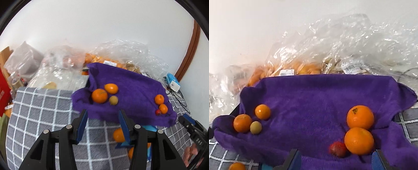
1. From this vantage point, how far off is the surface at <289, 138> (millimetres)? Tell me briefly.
248 millimeters, roughly.
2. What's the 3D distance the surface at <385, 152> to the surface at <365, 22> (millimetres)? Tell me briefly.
roughly 350 millimeters
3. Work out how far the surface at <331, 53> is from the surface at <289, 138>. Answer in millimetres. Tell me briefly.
Around 254 millimeters.
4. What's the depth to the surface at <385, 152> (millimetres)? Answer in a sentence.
It's 153 millimeters away.
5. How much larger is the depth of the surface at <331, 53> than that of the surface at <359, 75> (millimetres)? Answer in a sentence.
My estimate is 98 millimeters.
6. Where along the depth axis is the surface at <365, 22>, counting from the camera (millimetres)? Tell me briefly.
Somewhere near 387 millimeters.
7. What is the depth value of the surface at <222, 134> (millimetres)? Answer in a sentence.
It's roughly 250 millimeters from the lens.
